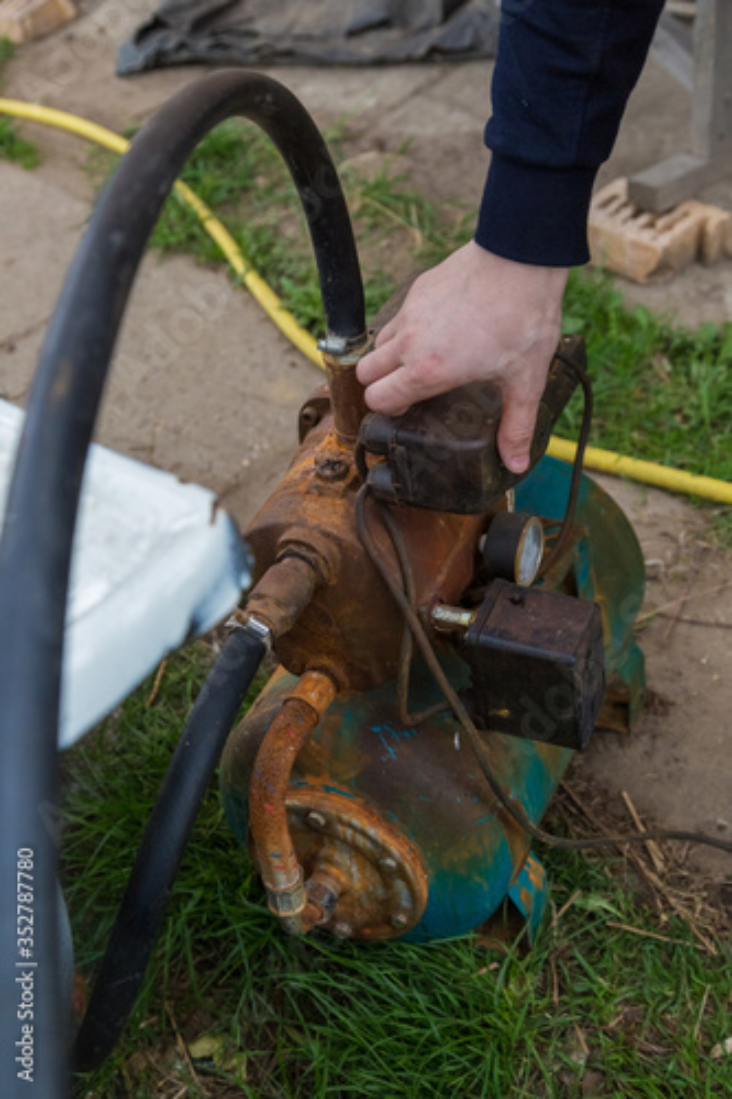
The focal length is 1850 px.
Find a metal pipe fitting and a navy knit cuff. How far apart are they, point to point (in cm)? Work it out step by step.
Metal pipe fitting: pixel (275, 801), depth ≈ 124.1 cm
Navy knit cuff: pixel (535, 214), depth ≈ 115.7 cm
Offset in the image plane ≈ 41.4 cm
Depth offset = 124.1 - 115.7 = 8.4 cm
Straight-line distance = sqrt(offset in the image plane^2 + depth offset^2) = sqrt(41.4^2 + 8.4^2) = 42.2 cm
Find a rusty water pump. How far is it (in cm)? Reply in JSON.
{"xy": [350, 660], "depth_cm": 129.6}
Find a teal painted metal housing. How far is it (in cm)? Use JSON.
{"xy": [438, 748], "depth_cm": 132.0}
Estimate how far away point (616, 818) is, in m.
1.56
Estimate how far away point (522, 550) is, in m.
1.30
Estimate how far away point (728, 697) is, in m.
1.66
